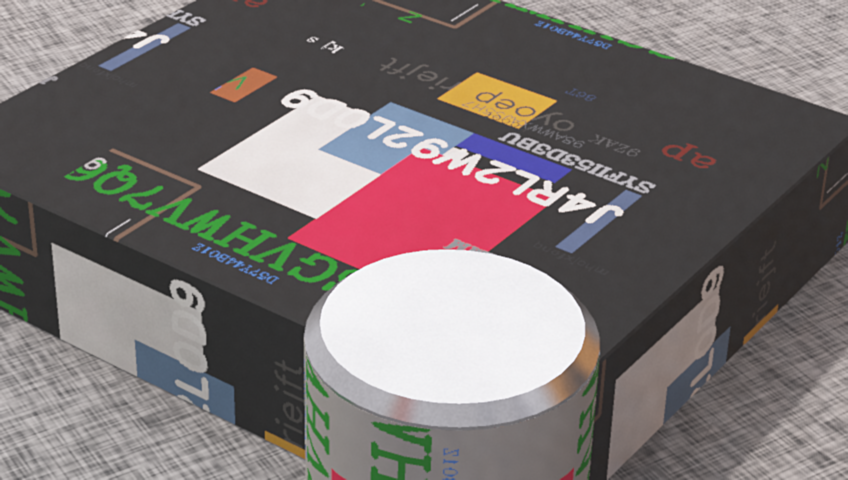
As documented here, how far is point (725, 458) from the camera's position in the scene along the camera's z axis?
62.9cm

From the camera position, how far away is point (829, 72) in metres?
0.848

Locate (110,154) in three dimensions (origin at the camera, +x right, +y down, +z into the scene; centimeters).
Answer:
(-10.6, -2.9, 67.5)

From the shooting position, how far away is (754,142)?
2.267 ft

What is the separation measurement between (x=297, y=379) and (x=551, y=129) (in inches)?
5.74

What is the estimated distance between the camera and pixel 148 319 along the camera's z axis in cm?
63.9

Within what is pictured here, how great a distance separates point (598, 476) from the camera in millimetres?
610

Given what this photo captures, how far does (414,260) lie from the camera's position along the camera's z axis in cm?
52.0

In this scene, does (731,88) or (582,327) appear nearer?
(582,327)

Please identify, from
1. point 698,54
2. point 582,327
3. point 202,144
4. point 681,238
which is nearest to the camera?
point 582,327

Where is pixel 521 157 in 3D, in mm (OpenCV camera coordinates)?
(33, -28, 679)

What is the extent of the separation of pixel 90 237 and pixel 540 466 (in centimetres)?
21.2

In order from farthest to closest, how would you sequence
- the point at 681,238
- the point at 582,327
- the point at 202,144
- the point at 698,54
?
the point at 698,54, the point at 202,144, the point at 681,238, the point at 582,327

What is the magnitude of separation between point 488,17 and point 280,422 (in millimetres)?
215

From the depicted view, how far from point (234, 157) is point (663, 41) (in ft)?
0.865

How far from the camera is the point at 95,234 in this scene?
63.6 centimetres

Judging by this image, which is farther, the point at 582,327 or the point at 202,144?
the point at 202,144

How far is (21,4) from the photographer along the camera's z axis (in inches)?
34.86

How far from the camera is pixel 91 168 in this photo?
66.7 cm

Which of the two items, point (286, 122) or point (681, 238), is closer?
point (681, 238)

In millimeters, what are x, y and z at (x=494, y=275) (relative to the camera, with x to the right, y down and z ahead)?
(18, 9, 515)

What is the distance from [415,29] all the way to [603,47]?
0.235 feet

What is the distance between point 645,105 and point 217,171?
157 millimetres
